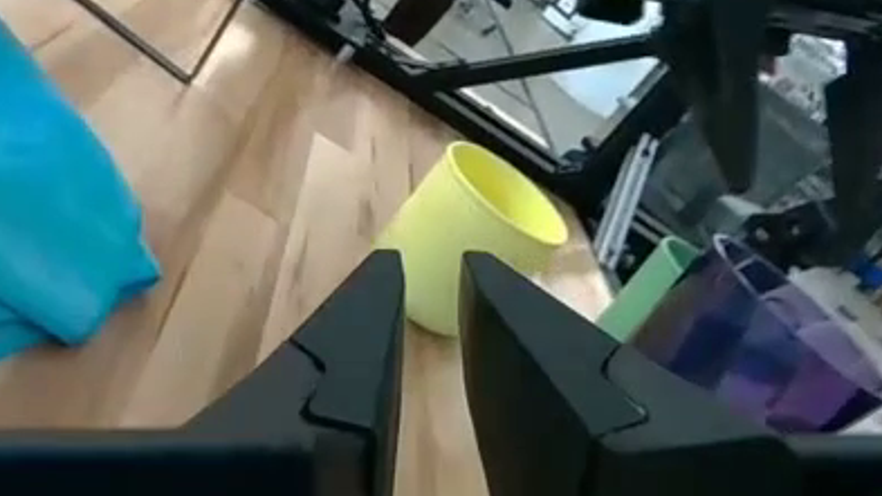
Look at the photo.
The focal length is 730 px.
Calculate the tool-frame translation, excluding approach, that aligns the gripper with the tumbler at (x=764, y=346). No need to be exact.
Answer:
0.14 m right, 0.11 m down
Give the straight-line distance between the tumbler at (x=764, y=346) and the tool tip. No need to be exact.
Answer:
0.24 m
